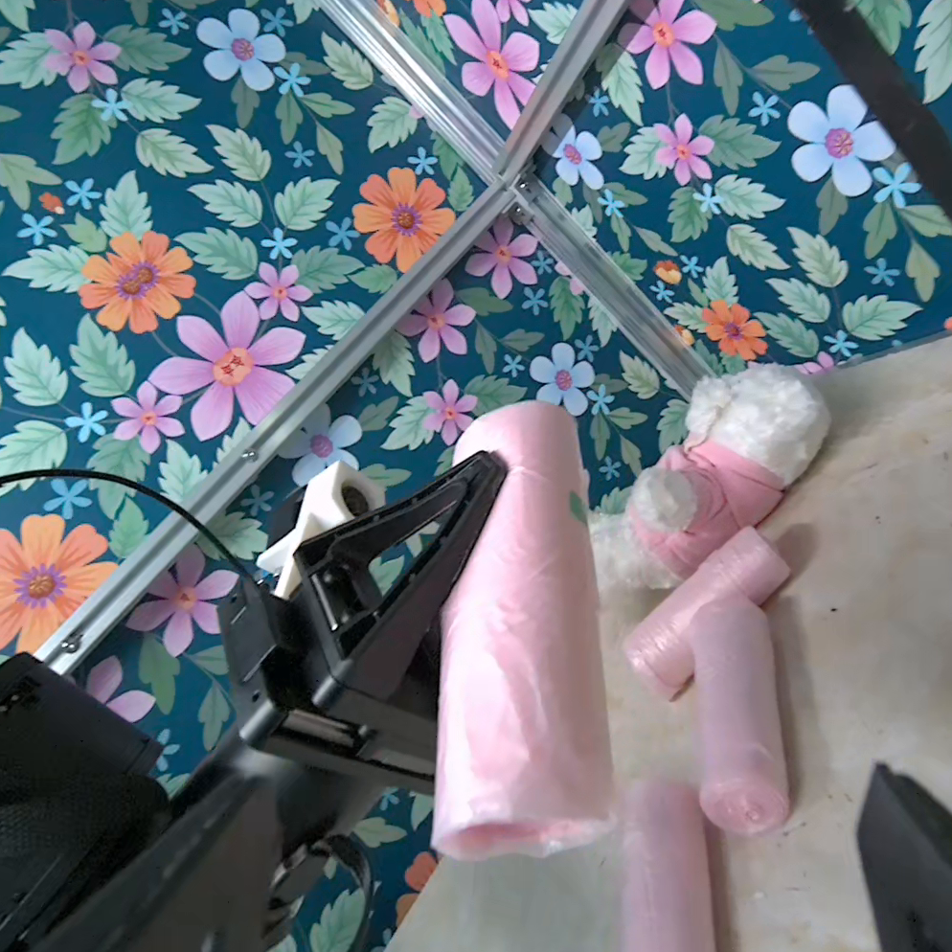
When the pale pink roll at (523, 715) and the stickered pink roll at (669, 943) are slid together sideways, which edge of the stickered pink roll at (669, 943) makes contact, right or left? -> left
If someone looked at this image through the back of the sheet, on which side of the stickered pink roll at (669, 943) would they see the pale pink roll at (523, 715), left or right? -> right
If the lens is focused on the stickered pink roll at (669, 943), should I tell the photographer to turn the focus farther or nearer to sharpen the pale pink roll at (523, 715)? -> nearer
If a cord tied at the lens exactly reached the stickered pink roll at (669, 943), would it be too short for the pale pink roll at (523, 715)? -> no
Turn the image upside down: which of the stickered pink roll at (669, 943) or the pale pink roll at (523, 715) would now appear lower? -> the pale pink roll
